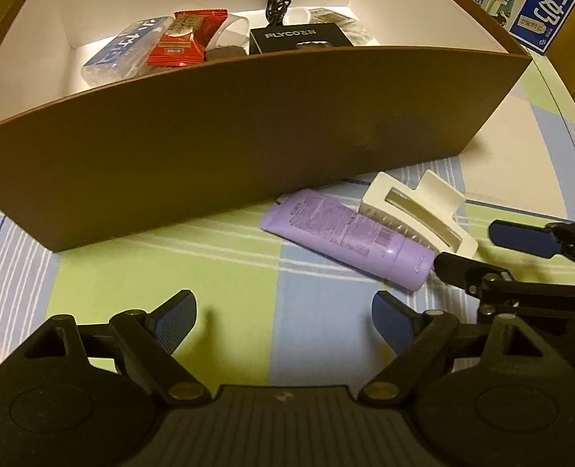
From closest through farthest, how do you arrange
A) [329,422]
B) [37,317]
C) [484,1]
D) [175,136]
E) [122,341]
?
[329,422] < [122,341] < [175,136] < [37,317] < [484,1]

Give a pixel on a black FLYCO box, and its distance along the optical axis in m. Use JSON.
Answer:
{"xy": [297, 38], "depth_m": 0.232}

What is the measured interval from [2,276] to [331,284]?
0.758 ft

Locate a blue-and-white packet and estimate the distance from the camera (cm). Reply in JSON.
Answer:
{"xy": [128, 47], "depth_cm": 21.2}

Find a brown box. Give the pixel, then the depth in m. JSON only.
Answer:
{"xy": [213, 145], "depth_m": 0.150}

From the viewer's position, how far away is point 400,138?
0.202m

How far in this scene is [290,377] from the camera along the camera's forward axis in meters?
0.177

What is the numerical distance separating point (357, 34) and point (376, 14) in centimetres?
6.0

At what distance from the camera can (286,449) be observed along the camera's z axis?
4.7 cm

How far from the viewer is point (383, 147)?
20.6 centimetres

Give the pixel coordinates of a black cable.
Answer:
(277, 9)

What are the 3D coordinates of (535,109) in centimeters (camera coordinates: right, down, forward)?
(31.9, -15.3, 31.8)

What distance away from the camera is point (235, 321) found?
0.187 meters

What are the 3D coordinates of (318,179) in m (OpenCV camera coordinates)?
(0.021, -0.036, 0.218)

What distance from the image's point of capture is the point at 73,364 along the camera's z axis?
0.202ft

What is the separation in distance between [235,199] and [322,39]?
150 mm

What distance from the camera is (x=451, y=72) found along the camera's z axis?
0.151 meters

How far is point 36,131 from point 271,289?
0.498 ft

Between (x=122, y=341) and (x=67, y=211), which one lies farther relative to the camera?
(x=67, y=211)

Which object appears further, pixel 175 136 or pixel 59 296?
pixel 59 296

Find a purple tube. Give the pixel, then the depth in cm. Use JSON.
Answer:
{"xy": [347, 239], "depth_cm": 19.7}

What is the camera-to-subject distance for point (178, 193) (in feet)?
0.582

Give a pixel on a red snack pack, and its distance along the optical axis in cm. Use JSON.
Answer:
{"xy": [186, 38], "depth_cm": 21.8}
